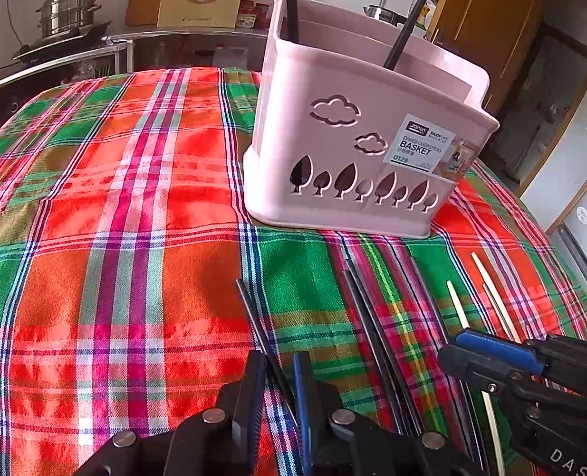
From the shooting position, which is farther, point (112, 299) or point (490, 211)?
point (490, 211)

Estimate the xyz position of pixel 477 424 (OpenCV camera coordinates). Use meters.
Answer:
(0.108, 0.100, 0.116)

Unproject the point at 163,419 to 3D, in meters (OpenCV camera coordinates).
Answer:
(-0.052, 0.070, 0.091)

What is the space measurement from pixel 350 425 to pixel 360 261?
11.9cm

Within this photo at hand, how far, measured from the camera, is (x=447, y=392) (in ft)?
0.416

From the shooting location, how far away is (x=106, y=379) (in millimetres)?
94

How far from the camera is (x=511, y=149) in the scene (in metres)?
2.794

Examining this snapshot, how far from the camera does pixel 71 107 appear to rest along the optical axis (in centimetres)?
26.5

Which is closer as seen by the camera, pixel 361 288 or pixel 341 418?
pixel 341 418

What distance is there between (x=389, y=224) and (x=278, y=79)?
12.5 centimetres

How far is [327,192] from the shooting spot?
178 millimetres

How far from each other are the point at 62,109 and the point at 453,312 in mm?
460

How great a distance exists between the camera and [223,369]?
11.2 centimetres

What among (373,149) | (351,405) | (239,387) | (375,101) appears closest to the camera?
(239,387)

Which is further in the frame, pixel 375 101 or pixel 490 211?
pixel 490 211

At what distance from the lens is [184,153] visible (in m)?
0.214

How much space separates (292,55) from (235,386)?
0.139m

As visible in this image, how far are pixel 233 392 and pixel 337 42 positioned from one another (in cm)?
18.7

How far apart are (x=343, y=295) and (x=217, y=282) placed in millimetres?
67

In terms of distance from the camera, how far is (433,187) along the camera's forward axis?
18.3cm

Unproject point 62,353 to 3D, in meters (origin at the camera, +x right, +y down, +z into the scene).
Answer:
(-0.105, 0.048, 0.093)

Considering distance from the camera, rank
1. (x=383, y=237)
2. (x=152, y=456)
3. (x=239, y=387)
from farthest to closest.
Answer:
(x=383, y=237), (x=239, y=387), (x=152, y=456)

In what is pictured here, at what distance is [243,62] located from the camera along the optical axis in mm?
1172
